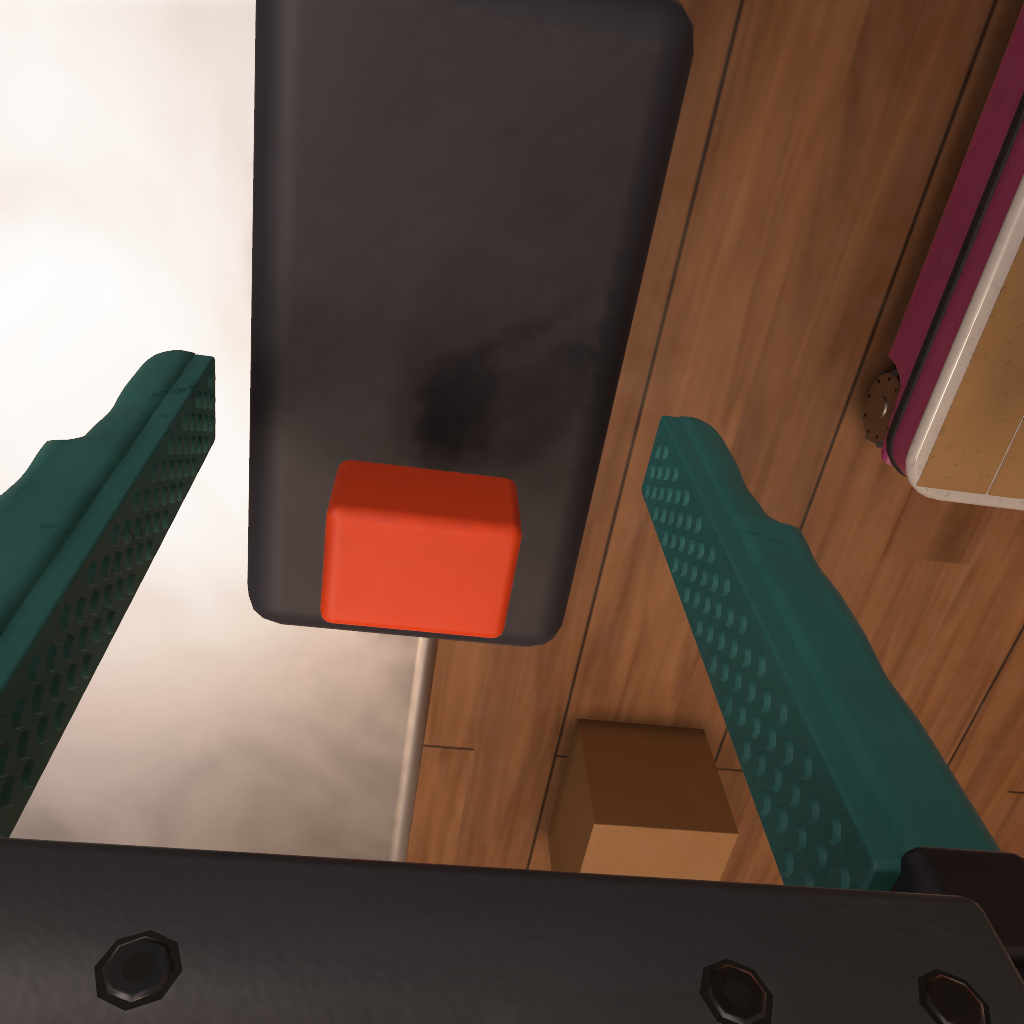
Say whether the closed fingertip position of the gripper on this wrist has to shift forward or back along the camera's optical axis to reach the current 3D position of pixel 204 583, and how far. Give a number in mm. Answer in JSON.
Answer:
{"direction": "forward", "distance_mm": 56}

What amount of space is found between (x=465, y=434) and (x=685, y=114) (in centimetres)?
98.7

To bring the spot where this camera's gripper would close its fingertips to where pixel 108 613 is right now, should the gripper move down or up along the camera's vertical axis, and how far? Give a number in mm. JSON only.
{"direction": "down", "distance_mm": 29}

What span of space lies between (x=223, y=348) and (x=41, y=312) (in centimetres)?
3.7

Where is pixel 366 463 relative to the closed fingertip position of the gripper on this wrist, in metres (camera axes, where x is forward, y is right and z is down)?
(-0.020, -0.010, 0.008)

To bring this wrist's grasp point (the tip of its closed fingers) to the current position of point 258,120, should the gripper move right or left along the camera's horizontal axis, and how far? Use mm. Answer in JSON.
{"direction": "left", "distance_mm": 27}

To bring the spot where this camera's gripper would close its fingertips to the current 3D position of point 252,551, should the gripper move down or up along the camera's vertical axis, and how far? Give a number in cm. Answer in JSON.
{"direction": "down", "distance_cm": 2.4}

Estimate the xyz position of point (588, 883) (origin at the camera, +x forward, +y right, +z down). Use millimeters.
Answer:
(63, 5, 26)

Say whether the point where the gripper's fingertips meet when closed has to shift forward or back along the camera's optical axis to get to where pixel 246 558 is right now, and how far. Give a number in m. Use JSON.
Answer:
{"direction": "forward", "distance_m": 0.053}

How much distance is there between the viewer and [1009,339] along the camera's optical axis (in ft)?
3.22

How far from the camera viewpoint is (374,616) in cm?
14.3

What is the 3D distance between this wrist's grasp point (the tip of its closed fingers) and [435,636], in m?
0.05

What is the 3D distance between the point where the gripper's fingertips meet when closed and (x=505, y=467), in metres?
0.01

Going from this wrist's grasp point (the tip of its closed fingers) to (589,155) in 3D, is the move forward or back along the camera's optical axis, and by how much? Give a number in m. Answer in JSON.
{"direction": "back", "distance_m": 0.022}

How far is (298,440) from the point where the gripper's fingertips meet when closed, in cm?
2.7

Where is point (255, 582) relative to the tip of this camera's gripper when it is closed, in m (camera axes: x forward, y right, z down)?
(0.019, -0.040, 0.031)

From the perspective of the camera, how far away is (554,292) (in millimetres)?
156

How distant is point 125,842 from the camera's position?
0.879 ft

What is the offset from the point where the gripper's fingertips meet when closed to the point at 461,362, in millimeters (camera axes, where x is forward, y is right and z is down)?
(-5, 4, -11)

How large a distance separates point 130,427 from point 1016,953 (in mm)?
121
